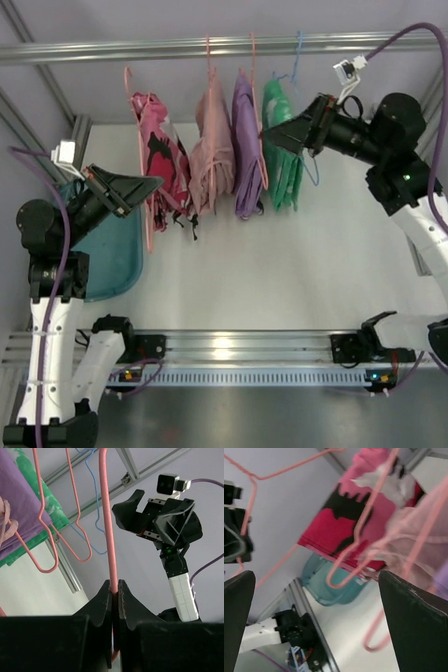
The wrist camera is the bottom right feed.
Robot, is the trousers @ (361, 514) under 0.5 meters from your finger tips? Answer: Yes
